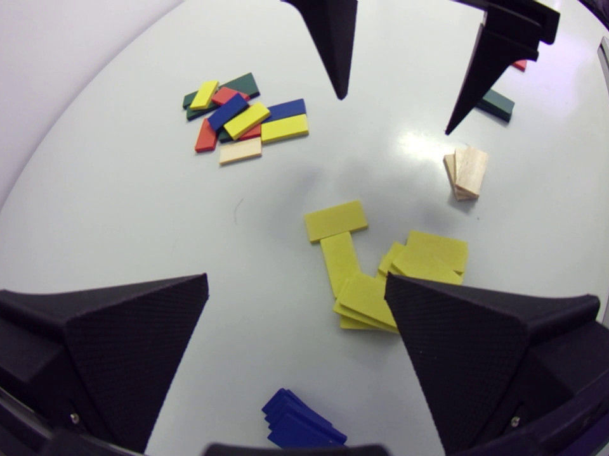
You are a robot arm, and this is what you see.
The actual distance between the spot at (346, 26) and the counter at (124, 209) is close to 26.5 centimetres.
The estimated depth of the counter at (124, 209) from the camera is 25.8 centimetres.
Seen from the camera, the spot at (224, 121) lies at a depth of 25.2 centimetres.
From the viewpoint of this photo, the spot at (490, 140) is 20.2 centimetres away.
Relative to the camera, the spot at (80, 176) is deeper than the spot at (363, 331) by 13.1 centimetres.
